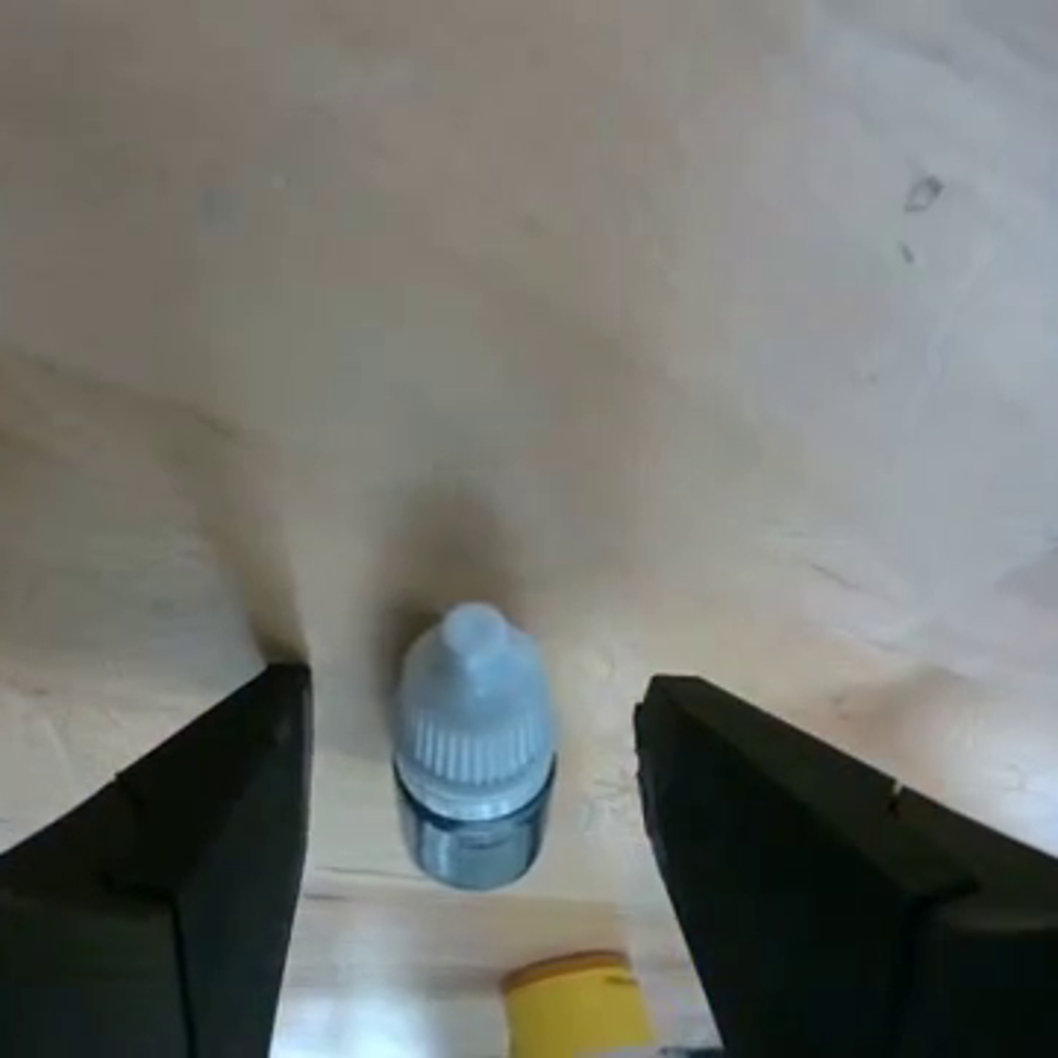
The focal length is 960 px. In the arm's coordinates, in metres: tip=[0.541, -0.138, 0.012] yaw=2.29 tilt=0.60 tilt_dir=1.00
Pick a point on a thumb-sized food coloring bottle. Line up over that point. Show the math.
Thumb-sized food coloring bottle: at (471, 771)
Going straight down, the gripper lands at: (480, 704)
Error right in the image ≈ -0.003 m
Error up in the image ≈ 0.001 m
Image right, in the arm's axes = (cos(yaw), sin(yaw)) = (cos(2.29), sin(2.29)) = (-0.659, 0.752)
Image up, in the arm's axes = (-sin(yaw), cos(yaw)) = (-0.752, -0.659)
Move = error right · image right + error up · image up = -0.003 · (-0.659, 0.752) + 0.001 · (-0.752, -0.659) = (0.001, -0.003) m
Goal = tip + move = (0.541, -0.138) + (0.001, -0.003) = (0.542, -0.141) m
Length of the move = √(0.001² + (-0.003)²) = 0.003 m
Lined up before moving (within 0.02 m)? 0.003 < 0.02, so yes
